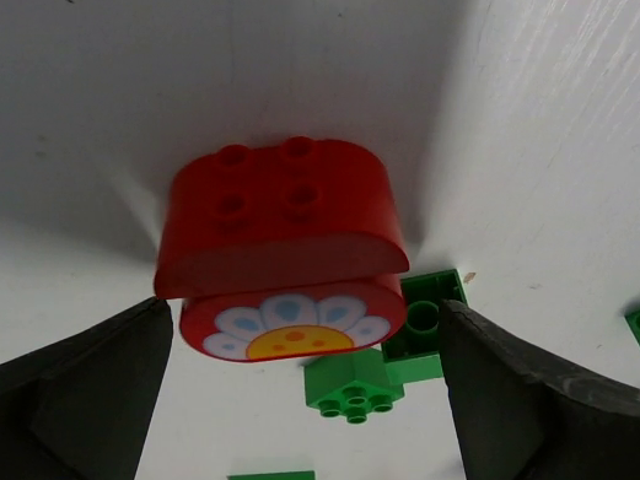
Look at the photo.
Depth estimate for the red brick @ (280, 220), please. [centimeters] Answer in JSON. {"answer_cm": 10.8}
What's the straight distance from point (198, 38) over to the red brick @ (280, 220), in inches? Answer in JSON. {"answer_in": 1.7}
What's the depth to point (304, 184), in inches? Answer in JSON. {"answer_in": 4.4}
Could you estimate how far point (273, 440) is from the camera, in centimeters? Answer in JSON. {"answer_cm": 29.7}
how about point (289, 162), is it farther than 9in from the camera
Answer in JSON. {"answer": false}
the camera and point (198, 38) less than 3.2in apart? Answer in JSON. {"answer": false}
